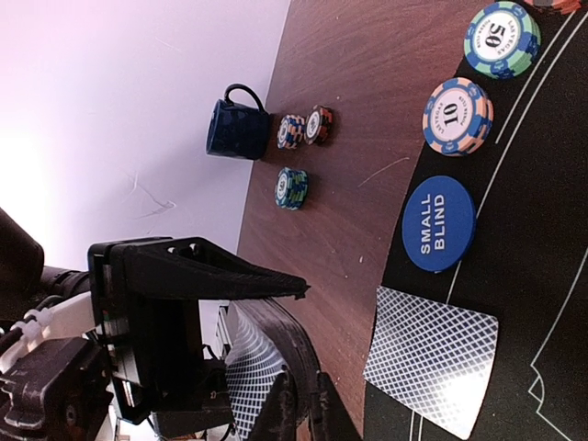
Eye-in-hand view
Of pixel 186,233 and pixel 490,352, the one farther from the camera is pixel 186,233.
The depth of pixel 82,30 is 41.5 cm.
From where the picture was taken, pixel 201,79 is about 52.0 cm away.
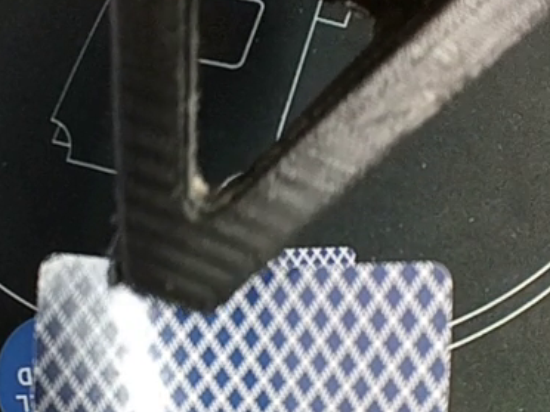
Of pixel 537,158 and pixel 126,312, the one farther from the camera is pixel 537,158.
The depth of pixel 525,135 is 16.6 cm.
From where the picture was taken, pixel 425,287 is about 6.3 cm away.
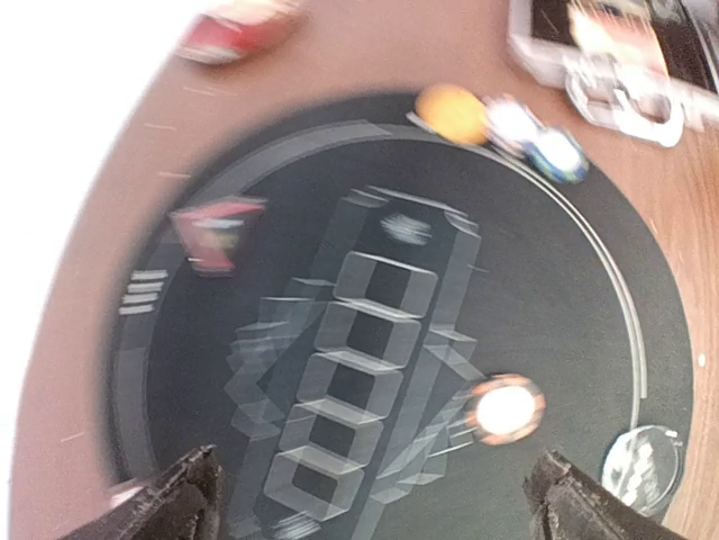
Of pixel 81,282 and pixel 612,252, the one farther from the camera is pixel 81,282.
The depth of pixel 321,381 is 23.9 cm.
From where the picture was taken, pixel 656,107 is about 23.5 cm away.
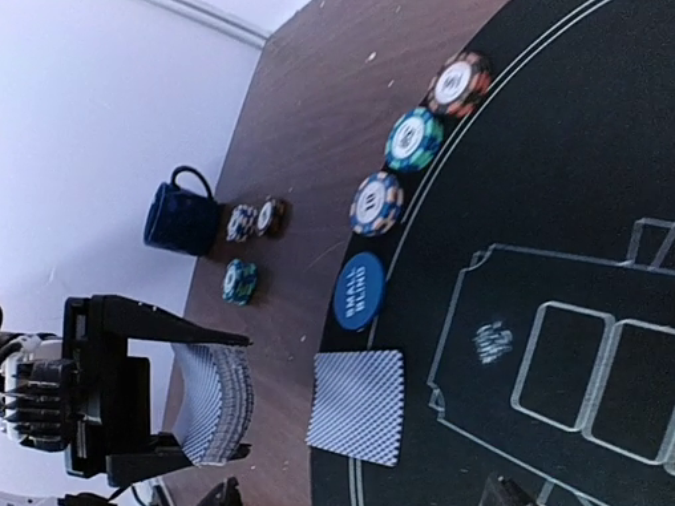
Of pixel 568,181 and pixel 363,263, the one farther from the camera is pixel 363,263.
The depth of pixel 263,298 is 40.6 cm.
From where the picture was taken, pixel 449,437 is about 19.1 cm away.
